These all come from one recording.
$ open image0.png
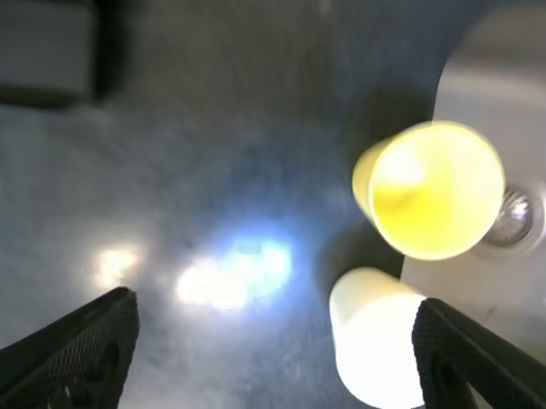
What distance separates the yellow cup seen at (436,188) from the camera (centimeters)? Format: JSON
{"answer_cm": 25.8}

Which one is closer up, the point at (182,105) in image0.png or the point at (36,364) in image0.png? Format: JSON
{"answer": "point at (36,364) in image0.png"}

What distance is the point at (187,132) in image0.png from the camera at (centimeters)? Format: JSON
{"answer_cm": 27.0}

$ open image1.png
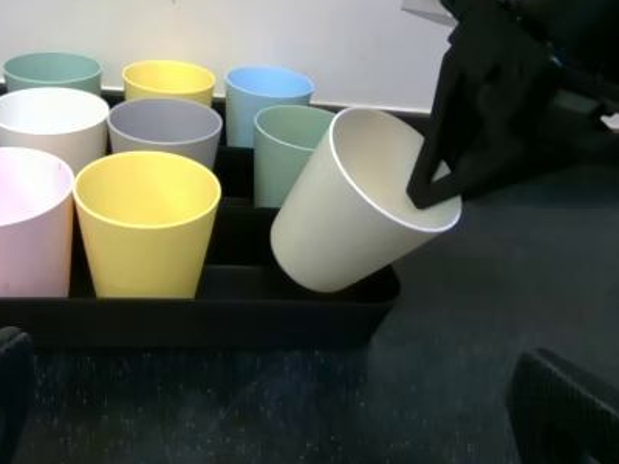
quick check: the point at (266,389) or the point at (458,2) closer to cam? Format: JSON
{"answer": "point at (458,2)"}

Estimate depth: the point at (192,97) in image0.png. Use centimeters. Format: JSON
{"answer_cm": 26.7}

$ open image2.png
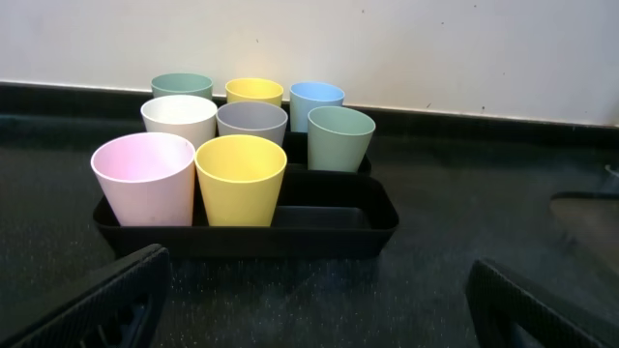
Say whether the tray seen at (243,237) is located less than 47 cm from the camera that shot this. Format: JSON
{"answer": true}

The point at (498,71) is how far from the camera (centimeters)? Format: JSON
{"answer_cm": 49.4}

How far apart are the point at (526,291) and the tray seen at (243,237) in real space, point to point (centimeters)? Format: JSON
{"answer_cm": 21.3}

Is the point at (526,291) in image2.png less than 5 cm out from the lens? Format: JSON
{"answer": false}

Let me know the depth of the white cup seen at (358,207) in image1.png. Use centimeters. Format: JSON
{"answer_cm": 23.4}

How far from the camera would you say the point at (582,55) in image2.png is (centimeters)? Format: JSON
{"answer_cm": 49.8}

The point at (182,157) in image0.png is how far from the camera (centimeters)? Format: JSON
{"answer_cm": 27.2}

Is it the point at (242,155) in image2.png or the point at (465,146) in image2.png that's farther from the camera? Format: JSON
{"answer": "point at (465,146) in image2.png"}

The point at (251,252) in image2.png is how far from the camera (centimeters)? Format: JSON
{"answer_cm": 27.1}

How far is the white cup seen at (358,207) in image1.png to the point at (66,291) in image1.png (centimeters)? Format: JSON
{"answer_cm": 16.2}

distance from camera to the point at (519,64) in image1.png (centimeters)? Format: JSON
{"answer_cm": 18.8}

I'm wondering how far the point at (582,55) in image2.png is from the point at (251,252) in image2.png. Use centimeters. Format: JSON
{"answer_cm": 60.1}

